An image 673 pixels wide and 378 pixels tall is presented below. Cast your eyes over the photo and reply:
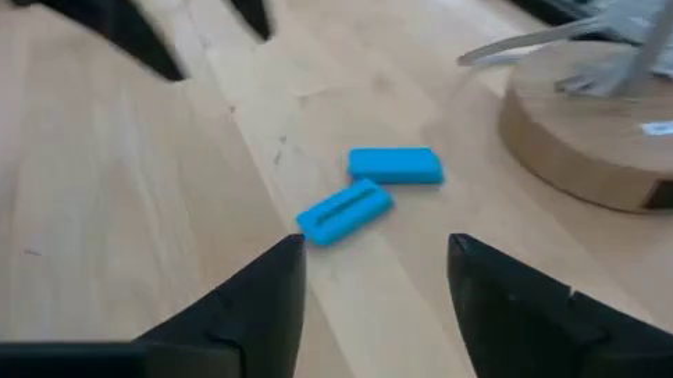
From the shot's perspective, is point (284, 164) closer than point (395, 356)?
No

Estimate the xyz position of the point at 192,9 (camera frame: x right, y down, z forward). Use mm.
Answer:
(-142, -177, 435)

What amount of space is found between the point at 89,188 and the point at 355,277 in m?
0.17

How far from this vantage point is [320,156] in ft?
0.95

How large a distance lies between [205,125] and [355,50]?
148 millimetres

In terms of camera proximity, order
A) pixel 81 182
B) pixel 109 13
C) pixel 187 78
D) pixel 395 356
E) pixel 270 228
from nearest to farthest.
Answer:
1. pixel 109 13
2. pixel 395 356
3. pixel 270 228
4. pixel 81 182
5. pixel 187 78

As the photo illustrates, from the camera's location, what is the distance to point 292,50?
1.249 feet

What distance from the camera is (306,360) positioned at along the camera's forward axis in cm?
20.0

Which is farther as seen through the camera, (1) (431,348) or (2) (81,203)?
(2) (81,203)

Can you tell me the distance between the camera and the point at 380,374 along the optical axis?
19.6 centimetres

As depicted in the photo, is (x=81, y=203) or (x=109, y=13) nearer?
(x=109, y=13)

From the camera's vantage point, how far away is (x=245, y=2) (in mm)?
202

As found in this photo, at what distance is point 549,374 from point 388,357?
0.14 meters

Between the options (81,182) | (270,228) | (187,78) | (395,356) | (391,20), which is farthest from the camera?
(391,20)

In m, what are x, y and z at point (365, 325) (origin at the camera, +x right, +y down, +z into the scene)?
(0.013, 0.064, 0.212)

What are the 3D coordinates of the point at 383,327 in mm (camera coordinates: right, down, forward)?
(22, 64, 211)

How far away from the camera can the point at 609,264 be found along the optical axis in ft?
0.77

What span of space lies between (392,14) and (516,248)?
27.6 centimetres

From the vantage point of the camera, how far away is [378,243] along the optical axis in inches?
9.62

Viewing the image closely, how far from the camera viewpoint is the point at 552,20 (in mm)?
407

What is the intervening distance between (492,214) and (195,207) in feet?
0.56

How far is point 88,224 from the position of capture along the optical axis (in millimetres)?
251

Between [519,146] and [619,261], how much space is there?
0.09 m
